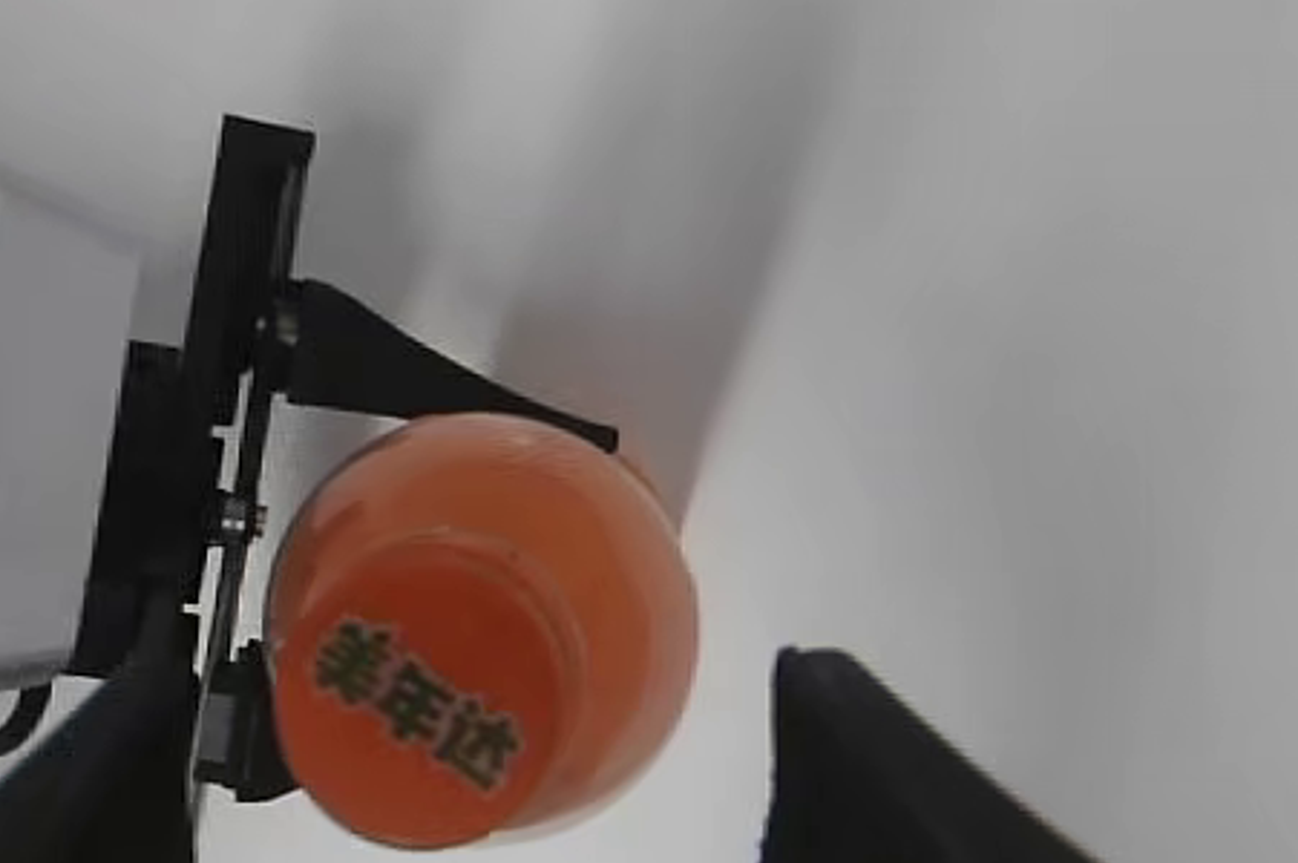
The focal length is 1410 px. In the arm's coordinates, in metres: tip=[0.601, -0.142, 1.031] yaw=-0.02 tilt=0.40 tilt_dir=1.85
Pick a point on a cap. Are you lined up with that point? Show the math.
Cap: pixel (410, 677)
Spot straight below the gripper: (500, 728)
Error right in the image ≈ -0.008 m
Error up in the image ≈ 0.005 m
Image right, in the arm's axes = (cos(yaw), sin(yaw)) = (cos(-0.02), sin(-0.02)) = (1.000, -0.020)
Image up, in the arm's axes = (-sin(yaw), cos(yaw)) = (0.020, 1.000)
Move = error right × image right + error up × image up = -0.008 × (1.000, -0.020) + 0.005 × (0.020, 1.000) = (-0.008, 0.005) m
New position = tip + move = (0.601, -0.142) + (-0.008, 0.005) = (0.593, -0.137) m
Length of the move = √((-0.008)² + 0.005²) = 0.009 m
Lined up (within 0.02 m)? 0.009 < 0.02, so yes
